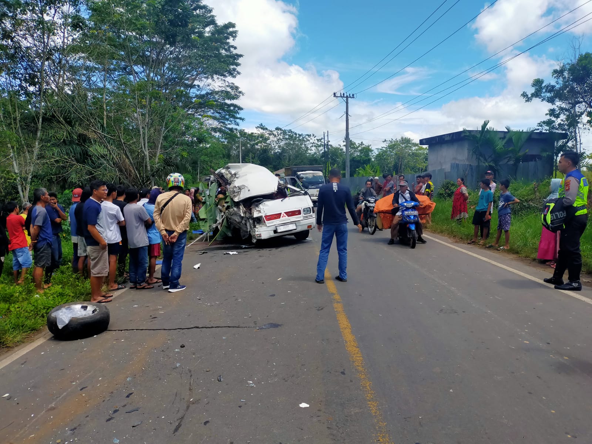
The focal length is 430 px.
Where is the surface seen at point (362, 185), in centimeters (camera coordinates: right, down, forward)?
(539, -293, 3500)

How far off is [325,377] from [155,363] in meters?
1.66

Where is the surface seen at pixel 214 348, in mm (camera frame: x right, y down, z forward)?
(-845, 1307, 4449)

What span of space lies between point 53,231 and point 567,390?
7.86 meters

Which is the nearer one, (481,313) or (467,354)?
(467,354)

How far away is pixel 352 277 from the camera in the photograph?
24.6 ft

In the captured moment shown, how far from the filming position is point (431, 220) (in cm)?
1566

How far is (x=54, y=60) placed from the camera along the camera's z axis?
13.6 meters

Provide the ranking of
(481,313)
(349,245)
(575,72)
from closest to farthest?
(481,313) → (349,245) → (575,72)

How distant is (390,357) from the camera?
4.11 meters

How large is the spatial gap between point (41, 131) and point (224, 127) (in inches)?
877

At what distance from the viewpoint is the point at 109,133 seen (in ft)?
53.8

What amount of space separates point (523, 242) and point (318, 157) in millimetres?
66075

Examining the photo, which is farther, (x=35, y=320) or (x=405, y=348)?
(x=35, y=320)

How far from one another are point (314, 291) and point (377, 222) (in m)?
6.56

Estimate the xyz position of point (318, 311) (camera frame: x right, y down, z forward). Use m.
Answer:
(0.29, 1.16, 5.56)

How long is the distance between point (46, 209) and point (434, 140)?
24.2m

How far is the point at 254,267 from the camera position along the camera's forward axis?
349 inches

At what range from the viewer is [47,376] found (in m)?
4.03

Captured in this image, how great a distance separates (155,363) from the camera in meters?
4.16

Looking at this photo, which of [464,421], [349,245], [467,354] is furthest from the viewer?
[349,245]

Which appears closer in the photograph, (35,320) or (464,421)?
(464,421)

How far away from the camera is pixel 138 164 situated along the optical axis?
16891mm
